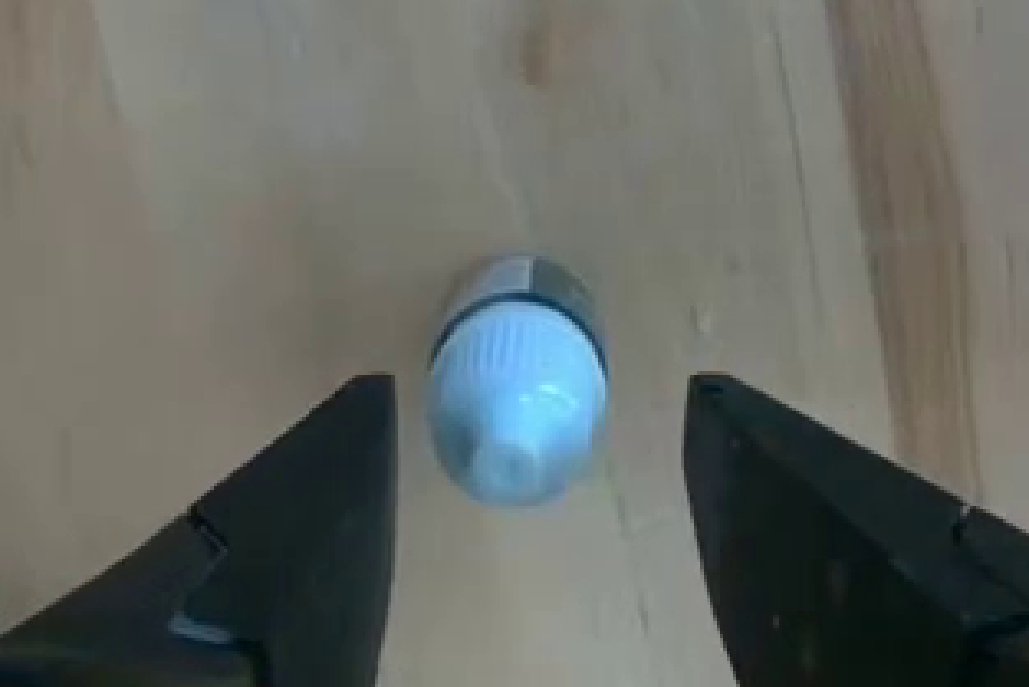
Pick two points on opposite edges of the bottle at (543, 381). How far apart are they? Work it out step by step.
Real size ≈ 1.7 cm
Opposite edges: (432, 381), (606, 381)
Apparent size = 606 - 432 = 174 px
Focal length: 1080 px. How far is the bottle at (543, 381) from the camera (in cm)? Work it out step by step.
Depth = focal length · real size / apparent size = 1080 · 1.7 / 174 = 10.6 cm
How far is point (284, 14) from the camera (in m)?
0.132
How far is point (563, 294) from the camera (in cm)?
12.7
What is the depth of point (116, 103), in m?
0.136
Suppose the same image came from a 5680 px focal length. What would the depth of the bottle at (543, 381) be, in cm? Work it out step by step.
Depth = focal length · real size / apparent size = 5680 · 1.7 / 174 = 55.5 cm
